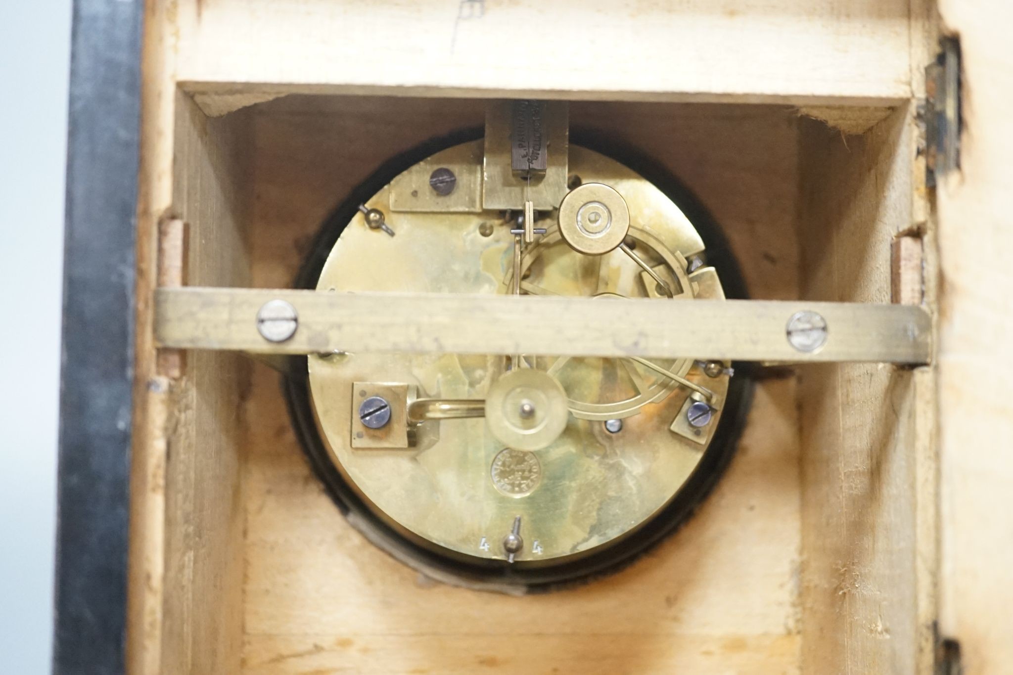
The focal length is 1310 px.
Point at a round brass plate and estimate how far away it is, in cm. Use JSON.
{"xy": [597, 392], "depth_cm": 29.6}
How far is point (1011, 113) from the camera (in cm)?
24.2
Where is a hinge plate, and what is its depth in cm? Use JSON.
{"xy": [942, 112], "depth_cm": 24.5}
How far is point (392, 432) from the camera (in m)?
0.293
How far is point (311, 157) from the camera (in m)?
0.309
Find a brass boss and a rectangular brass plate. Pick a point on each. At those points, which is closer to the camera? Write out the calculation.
Brass boss: pixel (594, 219), depth ≈ 27.5 cm
Rectangular brass plate: pixel (544, 324), depth ≈ 24.1 cm
Compare the depths: 24.1 < 27.5
Closer: rectangular brass plate
